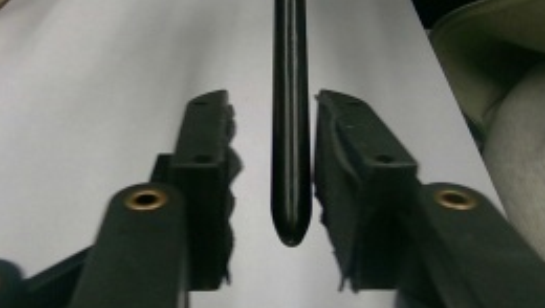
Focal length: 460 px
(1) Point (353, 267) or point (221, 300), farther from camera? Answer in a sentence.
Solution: Point (221, 300), it's more distant.
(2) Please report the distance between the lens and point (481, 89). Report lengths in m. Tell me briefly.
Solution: 0.368 m, roughly.
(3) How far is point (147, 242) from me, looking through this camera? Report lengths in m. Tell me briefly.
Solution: 0.067 m or so.
